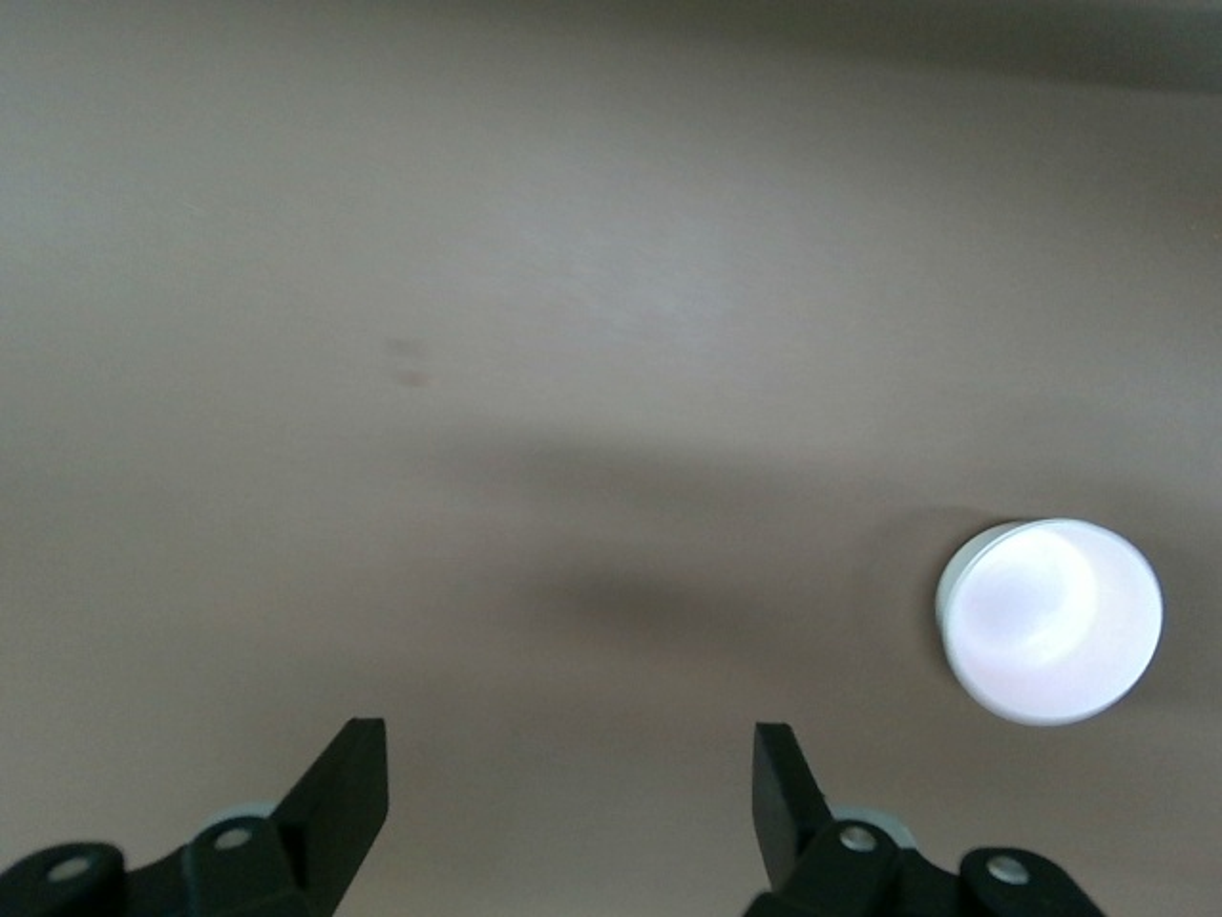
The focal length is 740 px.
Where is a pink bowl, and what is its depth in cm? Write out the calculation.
Pixel: (1053, 619)
Opposite edges: (944, 647), (1159, 593)
Span in pixels = √((1159 - 944)² + (647 - 593)²) = 222 px
True span ≈ 13.5 cm
Distance from the camera = focal length × true span / span in pixels = 740 × 13.5 / 222 = 45.0 cm
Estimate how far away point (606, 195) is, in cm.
44.3
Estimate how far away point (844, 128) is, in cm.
43.0
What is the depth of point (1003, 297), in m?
0.442
